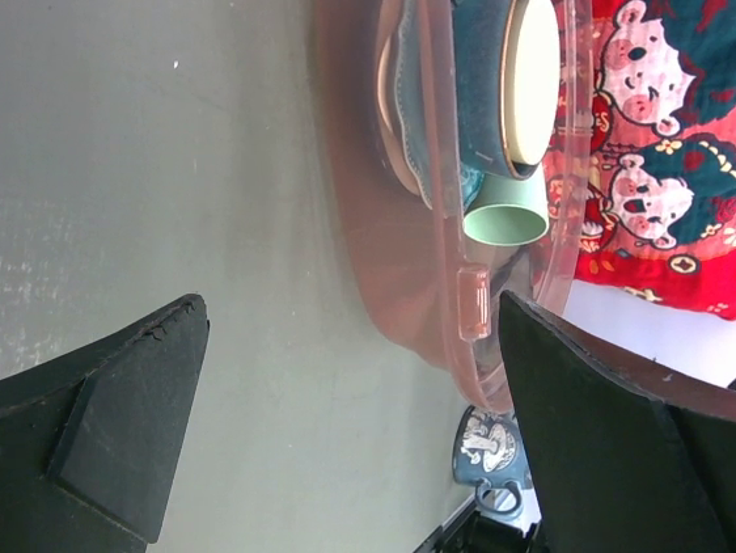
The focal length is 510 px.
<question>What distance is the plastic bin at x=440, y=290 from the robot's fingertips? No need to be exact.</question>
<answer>From the end effector fingertips to the plastic bin it is 126 mm.</answer>
